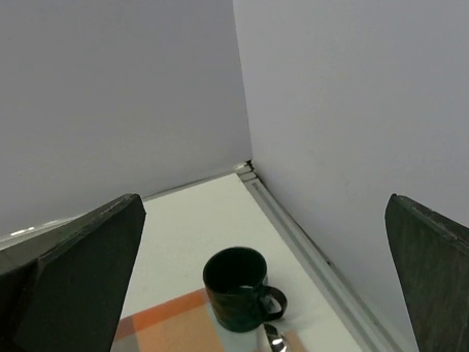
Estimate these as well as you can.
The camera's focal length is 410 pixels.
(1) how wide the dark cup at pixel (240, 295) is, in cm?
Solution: 8.2cm.
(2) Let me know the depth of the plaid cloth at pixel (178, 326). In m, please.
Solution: 0.579m.
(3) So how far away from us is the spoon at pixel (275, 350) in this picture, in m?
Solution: 0.515m.
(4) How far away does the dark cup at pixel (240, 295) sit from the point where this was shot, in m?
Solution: 0.529m.
